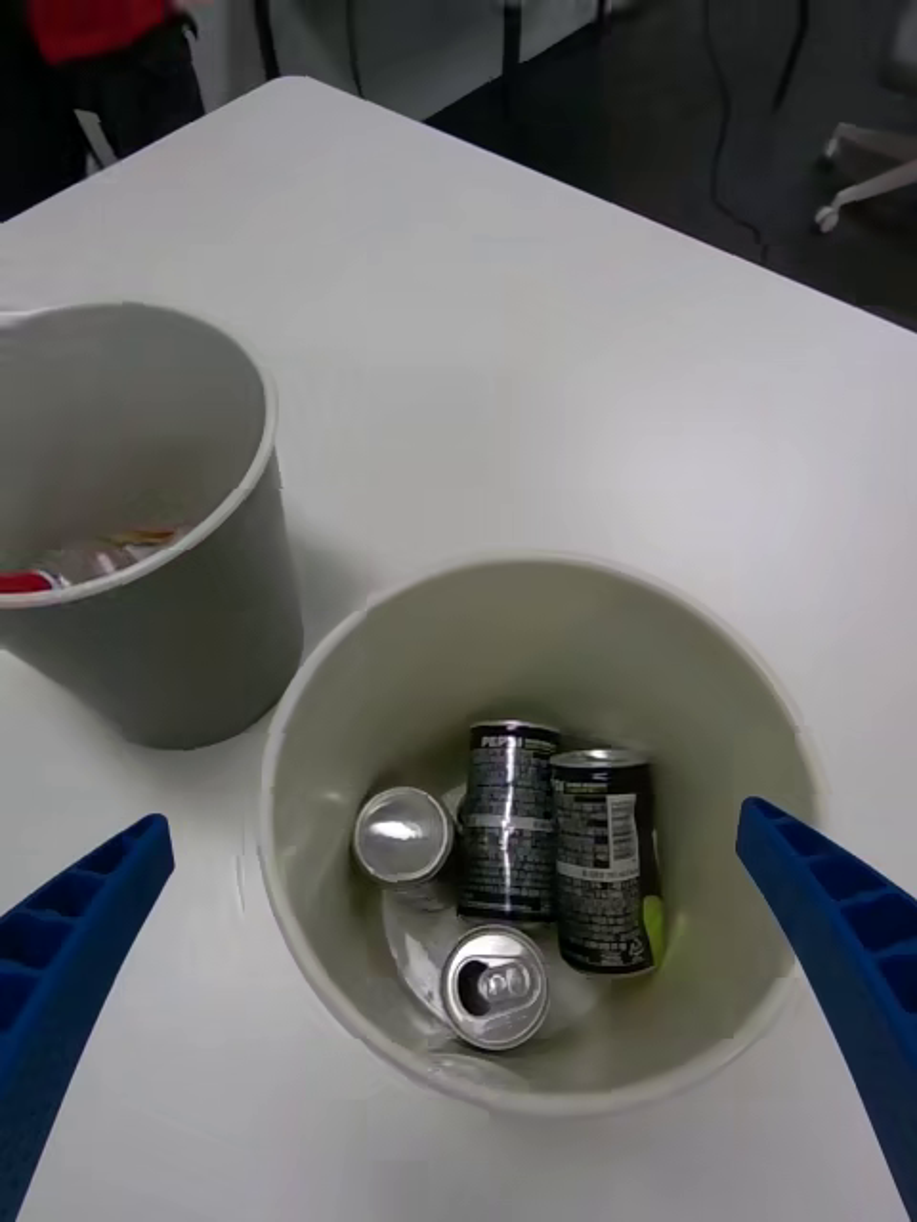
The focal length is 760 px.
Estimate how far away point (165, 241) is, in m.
0.839
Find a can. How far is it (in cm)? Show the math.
Pixel: (610, 898)
Edges: (604, 749), (612, 974)
Size in pixels = √((612 - 604)² + (974 - 749)²) = 225 px
Physical size ≈ 10.8 cm
Distance = focal length × physical size / size in pixels = 760 × 10.8 / 225 = 36.5 cm
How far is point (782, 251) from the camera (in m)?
2.127
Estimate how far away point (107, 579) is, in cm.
32.5
